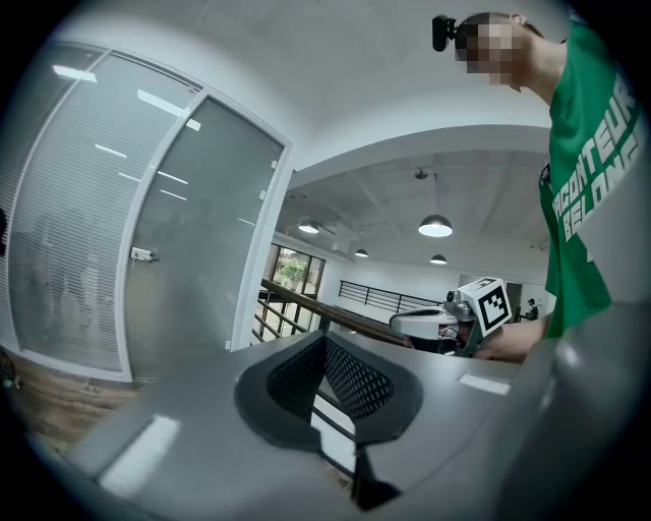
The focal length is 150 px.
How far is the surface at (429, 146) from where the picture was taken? That's 0.8 m.
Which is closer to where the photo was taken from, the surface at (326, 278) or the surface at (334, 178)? The surface at (334, 178) is closest.
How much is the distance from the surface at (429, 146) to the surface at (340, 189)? I'd say 3.4 m.
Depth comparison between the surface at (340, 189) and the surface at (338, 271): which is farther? That would be the surface at (338, 271).
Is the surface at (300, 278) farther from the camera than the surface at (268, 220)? Yes.
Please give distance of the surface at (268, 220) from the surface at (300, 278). About 5.3 m, straight-line.
